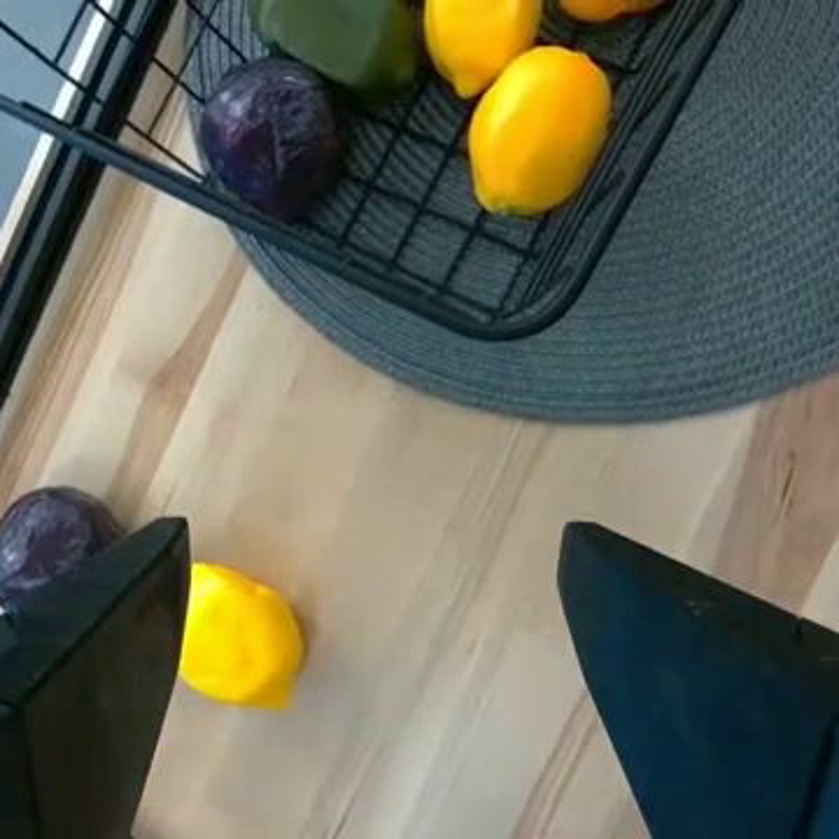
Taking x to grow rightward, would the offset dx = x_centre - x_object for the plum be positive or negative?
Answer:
positive
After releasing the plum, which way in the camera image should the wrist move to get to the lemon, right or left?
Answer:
right
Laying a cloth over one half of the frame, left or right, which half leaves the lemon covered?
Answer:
left
